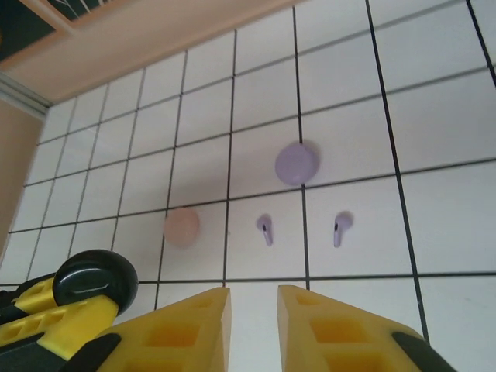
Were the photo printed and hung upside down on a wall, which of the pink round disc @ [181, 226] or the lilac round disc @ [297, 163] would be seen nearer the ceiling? The pink round disc
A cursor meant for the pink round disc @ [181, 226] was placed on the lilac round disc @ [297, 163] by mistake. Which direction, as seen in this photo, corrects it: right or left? Left
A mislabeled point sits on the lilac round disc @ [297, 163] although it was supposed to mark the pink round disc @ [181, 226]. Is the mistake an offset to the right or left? Right
